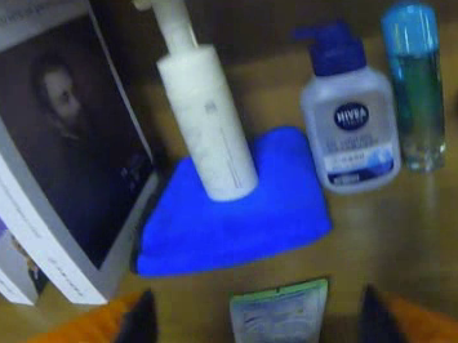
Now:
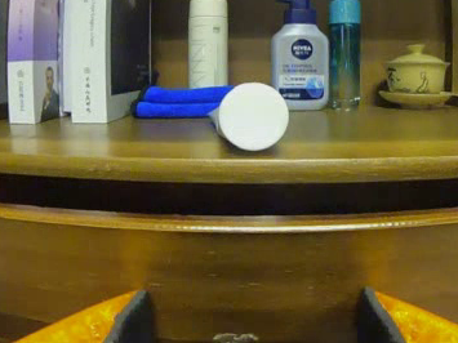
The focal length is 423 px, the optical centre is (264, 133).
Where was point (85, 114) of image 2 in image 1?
[80, 297]
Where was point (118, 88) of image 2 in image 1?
[106, 234]
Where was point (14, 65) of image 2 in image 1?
out of view
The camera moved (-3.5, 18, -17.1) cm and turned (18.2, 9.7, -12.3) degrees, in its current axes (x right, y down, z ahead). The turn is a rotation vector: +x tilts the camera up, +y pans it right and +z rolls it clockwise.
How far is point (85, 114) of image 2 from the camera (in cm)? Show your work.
Match in image 1: (80, 297)
Lens distortion: too large to triangulate
Depth ≈ 34.4 cm
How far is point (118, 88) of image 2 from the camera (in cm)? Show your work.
Match in image 1: (106, 234)
Lens distortion: too large to triangulate
Depth ≈ 37.3 cm
